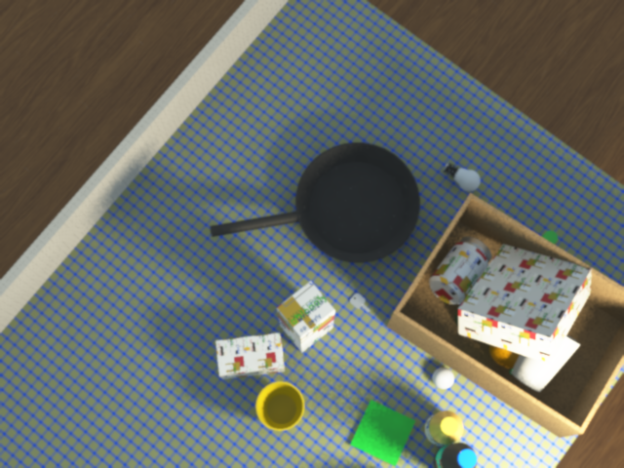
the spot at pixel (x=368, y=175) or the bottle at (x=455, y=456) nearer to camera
the bottle at (x=455, y=456)
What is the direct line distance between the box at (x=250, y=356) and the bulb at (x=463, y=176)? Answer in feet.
1.8 feet
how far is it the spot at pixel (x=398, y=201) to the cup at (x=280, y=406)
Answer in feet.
1.5 feet
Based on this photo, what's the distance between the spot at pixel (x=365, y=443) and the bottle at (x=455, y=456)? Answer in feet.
0.8 feet
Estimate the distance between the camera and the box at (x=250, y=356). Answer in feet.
6.2 feet
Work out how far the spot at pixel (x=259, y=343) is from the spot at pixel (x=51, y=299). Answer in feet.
1.4 feet
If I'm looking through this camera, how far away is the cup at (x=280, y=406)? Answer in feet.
6.4 feet
